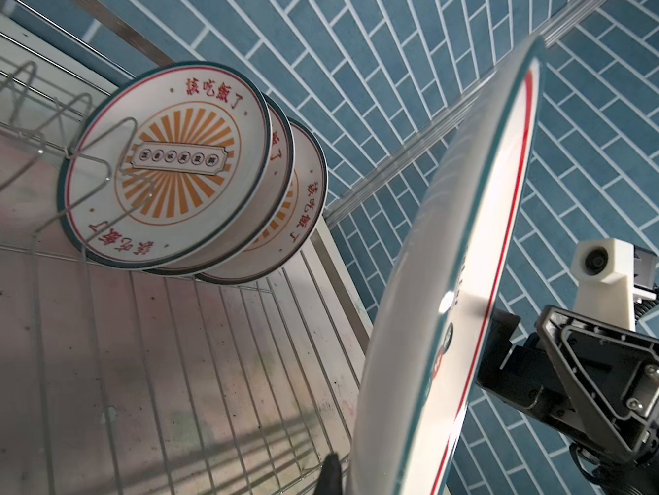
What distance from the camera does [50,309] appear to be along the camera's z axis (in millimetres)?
243

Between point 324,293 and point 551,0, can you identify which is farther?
point 551,0

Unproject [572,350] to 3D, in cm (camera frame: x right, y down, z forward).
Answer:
(14.2, 5.6, 18.1)

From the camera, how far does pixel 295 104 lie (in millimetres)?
627

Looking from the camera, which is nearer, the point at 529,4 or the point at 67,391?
the point at 67,391

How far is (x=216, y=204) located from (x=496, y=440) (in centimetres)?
66.0

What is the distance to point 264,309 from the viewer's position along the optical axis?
43.7cm

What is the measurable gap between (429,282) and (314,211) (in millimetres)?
270

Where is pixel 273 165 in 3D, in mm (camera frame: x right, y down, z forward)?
(-49, -65, 299)

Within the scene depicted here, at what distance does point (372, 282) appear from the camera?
2.632 ft

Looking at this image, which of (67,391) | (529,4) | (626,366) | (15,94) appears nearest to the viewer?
(626,366)

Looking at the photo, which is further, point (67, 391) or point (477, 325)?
point (67, 391)

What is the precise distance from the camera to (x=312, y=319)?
1.691 feet

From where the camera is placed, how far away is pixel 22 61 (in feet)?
1.20

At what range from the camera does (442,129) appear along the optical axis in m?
0.80

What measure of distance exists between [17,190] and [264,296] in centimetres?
25.6

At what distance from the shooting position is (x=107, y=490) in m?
0.20

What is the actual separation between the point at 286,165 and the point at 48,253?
0.631 feet

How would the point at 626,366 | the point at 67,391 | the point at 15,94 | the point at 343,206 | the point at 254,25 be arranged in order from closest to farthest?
1. the point at 626,366
2. the point at 67,391
3. the point at 15,94
4. the point at 254,25
5. the point at 343,206

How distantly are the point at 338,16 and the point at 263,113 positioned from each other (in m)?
0.35

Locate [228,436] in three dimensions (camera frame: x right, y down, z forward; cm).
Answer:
(-8.9, 15.7, 28.9)

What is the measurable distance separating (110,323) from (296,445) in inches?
8.31

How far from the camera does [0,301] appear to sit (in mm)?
224
